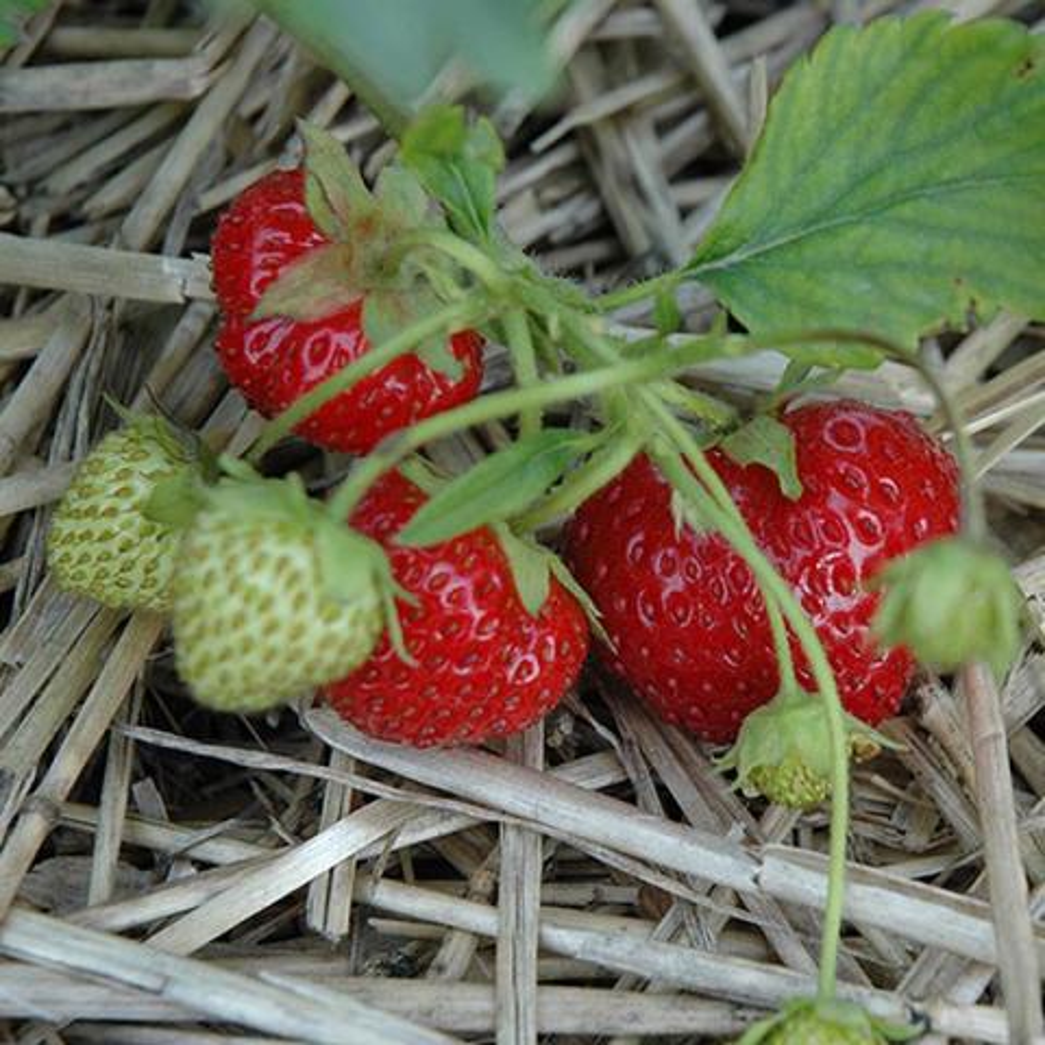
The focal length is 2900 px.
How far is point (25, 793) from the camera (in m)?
0.313
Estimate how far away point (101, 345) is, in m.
0.345
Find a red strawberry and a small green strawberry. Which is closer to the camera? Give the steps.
Red strawberry: pixel (808, 541), depth ≈ 30.7 cm
Small green strawberry: pixel (273, 597), depth ≈ 26.5 cm
Compare the depths: 26.5 < 30.7
Closer to the camera: small green strawberry
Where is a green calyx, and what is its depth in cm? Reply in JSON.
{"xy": [366, 251], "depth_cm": 30.0}
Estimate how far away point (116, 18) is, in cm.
38.1
